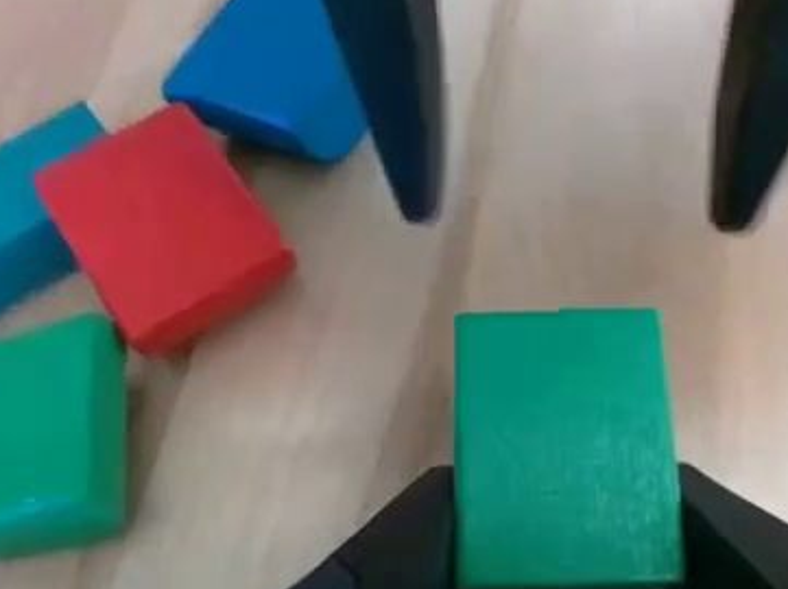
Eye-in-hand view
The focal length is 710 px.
Input: If a scanner bar swept this photo starting at its right side, which would it pass over later, the red block at (x=171, y=232) or the green block at (x=568, y=498)?
Output: the red block
Input: If someone named the wrong side of the green block at (x=568, y=498) for the red block at (x=171, y=232) from the camera's view, which side would the error say: left or right?
Output: right
Input: After applying np.flipud to the image, which would appear lower, the red block at (x=171, y=232) or the green block at (x=568, y=498)?
Output: the red block
